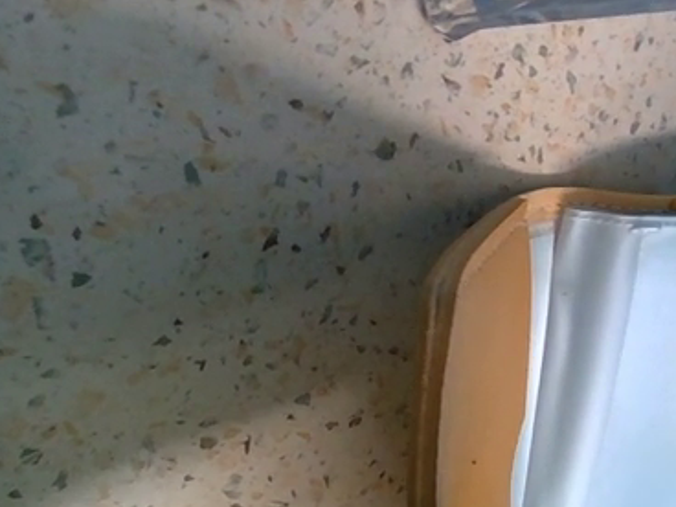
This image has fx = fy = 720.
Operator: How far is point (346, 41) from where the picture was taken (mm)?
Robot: approximately 102 mm
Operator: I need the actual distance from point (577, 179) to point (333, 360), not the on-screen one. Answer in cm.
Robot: approximately 6.1 cm
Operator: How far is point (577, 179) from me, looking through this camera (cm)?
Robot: approximately 13.8 cm
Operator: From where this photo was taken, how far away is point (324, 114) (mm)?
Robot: approximately 104 mm
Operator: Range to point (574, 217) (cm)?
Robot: approximately 12.7 cm
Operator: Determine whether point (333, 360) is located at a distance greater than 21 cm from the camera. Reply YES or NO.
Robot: NO
